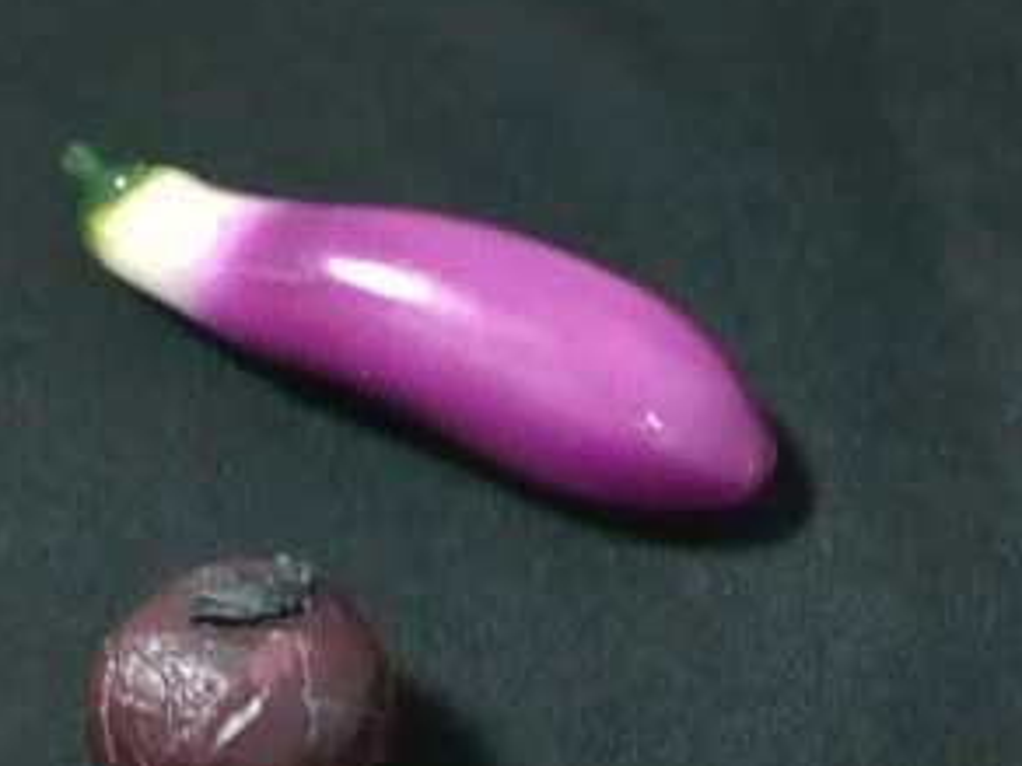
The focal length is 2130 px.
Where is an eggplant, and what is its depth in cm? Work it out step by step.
Position in the image: (477, 330)
Opposite edges: (378, 402), (462, 217)
Apparent size = sqrt((462 - 378)^2 + (402 - 217)^2) = 203 px
Real size: about 4.6 cm
Distance from the camera = focal length * real size / apparent size = 2130 * 4.6 / 203 = 48.3 cm
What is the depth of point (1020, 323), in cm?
51.4
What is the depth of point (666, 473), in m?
0.453
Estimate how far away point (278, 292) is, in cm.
48.1
